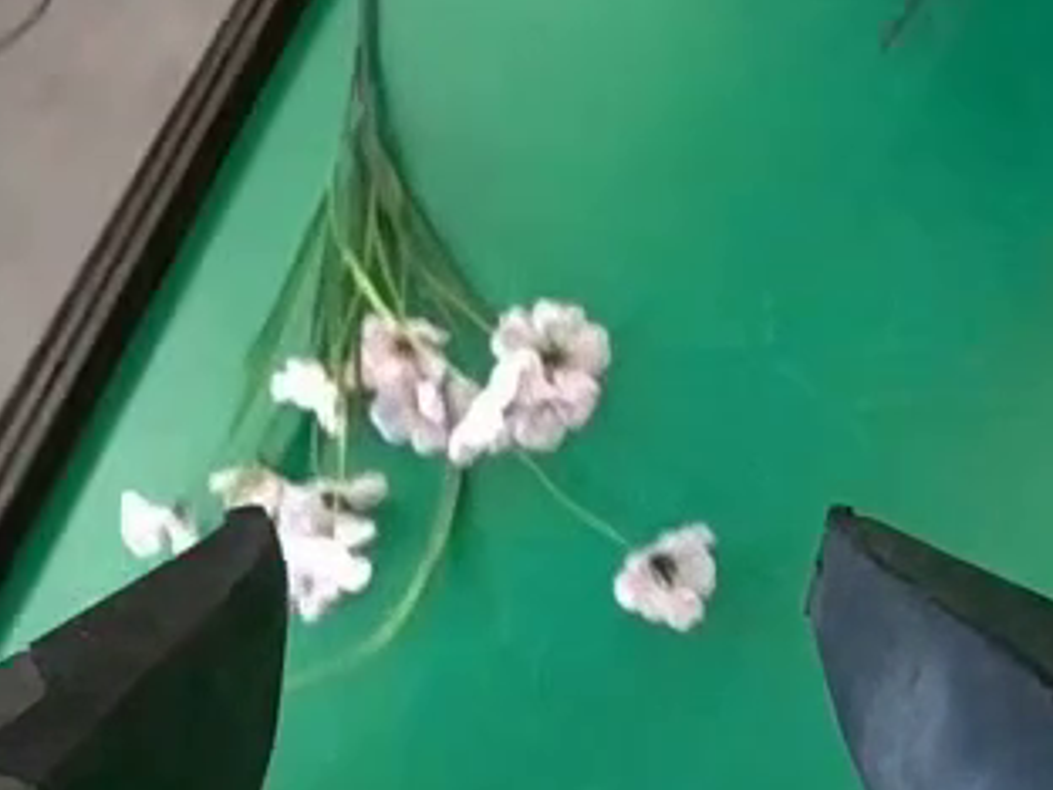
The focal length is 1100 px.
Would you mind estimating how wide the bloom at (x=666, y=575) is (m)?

Approximately 0.026 metres

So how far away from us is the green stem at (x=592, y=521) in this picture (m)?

Approximately 0.338 metres

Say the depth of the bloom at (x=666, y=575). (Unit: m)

Approximately 0.308 metres

